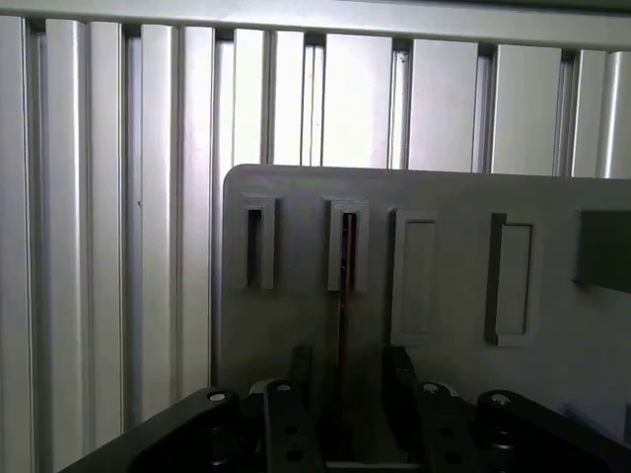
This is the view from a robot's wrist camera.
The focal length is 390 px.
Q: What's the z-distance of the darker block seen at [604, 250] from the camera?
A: 6.3 inches
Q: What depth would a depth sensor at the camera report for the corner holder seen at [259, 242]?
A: 6.0 inches
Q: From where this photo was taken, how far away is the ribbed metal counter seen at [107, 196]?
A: 6.7 inches
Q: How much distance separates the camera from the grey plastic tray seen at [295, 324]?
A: 6.7 inches
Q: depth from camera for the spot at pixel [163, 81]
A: 6.6 inches
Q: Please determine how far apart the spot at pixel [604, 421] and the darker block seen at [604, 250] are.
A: 3.4 inches
